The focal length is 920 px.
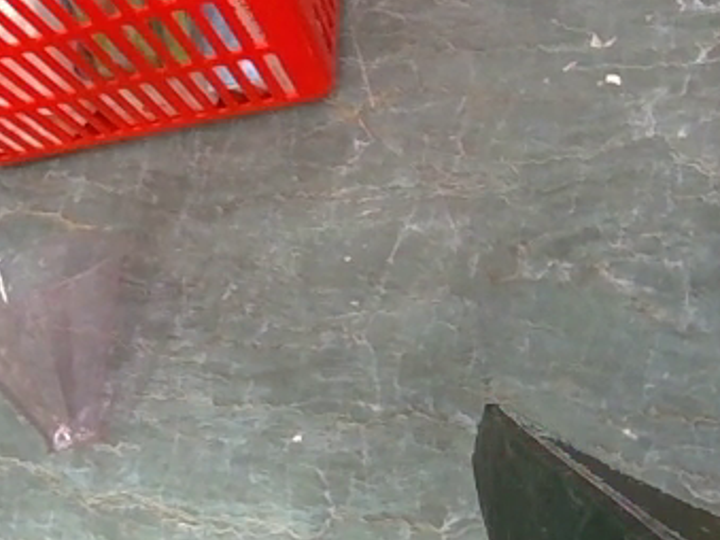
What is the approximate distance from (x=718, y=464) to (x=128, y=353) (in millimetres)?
293

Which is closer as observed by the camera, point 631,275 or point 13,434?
point 631,275

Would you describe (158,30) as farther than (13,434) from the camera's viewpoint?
No

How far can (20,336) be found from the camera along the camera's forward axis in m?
0.52

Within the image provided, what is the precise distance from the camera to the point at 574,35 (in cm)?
49.5

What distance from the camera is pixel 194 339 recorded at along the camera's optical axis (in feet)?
1.59

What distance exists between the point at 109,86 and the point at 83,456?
7.99 inches

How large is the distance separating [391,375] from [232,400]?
8.4cm

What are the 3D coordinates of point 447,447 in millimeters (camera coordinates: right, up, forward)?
(38, -81, 420)

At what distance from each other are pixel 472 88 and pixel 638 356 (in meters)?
0.17

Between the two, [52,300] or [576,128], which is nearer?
[576,128]

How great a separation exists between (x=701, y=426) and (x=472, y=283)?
4.66 inches

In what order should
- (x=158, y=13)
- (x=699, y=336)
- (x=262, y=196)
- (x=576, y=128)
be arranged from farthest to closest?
(x=262, y=196) > (x=576, y=128) > (x=158, y=13) > (x=699, y=336)

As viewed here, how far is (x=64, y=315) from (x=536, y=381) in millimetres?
268

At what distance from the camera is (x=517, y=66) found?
0.50m

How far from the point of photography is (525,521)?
12.9cm

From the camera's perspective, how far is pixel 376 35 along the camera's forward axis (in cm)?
53.7

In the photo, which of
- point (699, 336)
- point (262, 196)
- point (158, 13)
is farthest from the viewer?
point (262, 196)

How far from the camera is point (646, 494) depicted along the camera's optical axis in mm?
110

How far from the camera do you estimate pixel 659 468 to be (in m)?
0.39

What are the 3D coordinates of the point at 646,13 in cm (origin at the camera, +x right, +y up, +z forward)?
(13.9, 12.6, 48.7)

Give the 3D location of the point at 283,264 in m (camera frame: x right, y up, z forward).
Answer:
(-0.042, 0.003, 0.489)

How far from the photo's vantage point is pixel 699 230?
1.409 ft
